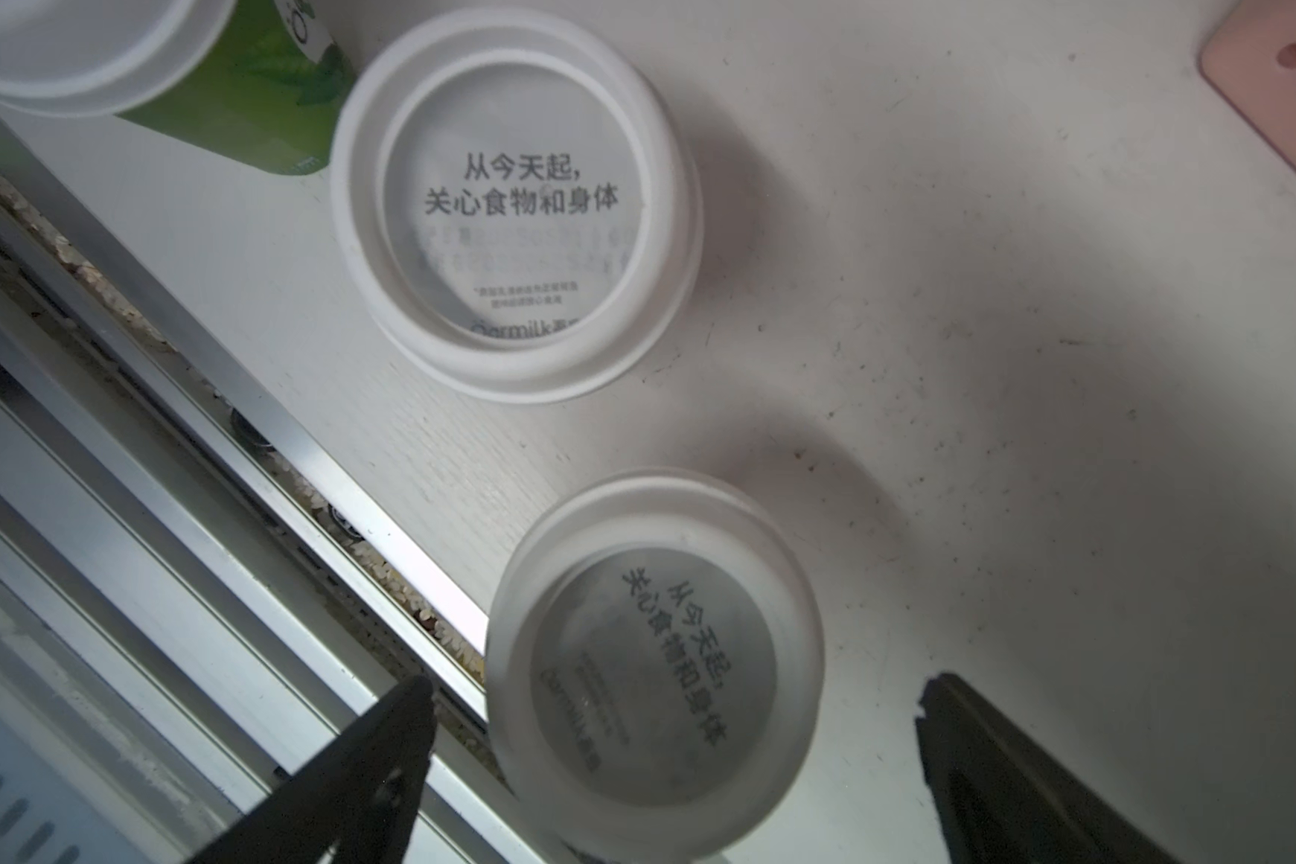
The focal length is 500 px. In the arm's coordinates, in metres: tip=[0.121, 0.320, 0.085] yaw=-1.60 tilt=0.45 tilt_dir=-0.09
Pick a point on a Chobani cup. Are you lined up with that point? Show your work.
Chobani cup: at (210, 56)
Where the gripper would land: (676, 690)
Gap right in the image: about -0.103 m
Gap up in the image: about 0.122 m
Image right, in the arm's axes = (cos(yaw), sin(yaw)) = (cos(-1.60), sin(-1.60)) = (-0.029, -1.000)
Image up, in the arm's axes = (-sin(yaw), cos(yaw)) = (1.000, -0.029)
Move = gap right * image right + gap up * image up = -0.103 * (-0.029, -1.000) + 0.122 * (1.000, -0.029) = (0.125, 0.099) m
Target = tip + move = (0.121, 0.320) + (0.125, 0.099) = (0.246, 0.419) m
Distance to move = sqrt(0.125^2 + 0.099^2) = 0.159 m
Lined up (within 0.02 m)? 0.159 >= 0.02, so no
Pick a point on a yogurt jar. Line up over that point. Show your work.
Yogurt jar: at (518, 210)
Where the gripper would land: (676, 690)
Gap right in the image: about -0.033 m
Gap up in the image: about 0.089 m
Image right, in the arm's axes = (cos(yaw), sin(yaw)) = (cos(-1.60), sin(-1.60)) = (-0.029, -1.000)
Image up, in the arm's axes = (-sin(yaw), cos(yaw)) = (1.000, -0.029)
Move = gap right * image right + gap up * image up = -0.033 * (-0.029, -1.000) + 0.089 * (1.000, -0.029) = (0.090, 0.030) m
Target = tip + move = (0.121, 0.320) + (0.090, 0.030) = (0.211, 0.350) m
Distance to move = sqrt(0.090^2 + 0.030^2) = 0.095 m
Lined up before moving (within 0.02 m)? 0.095 >= 0.02, so no
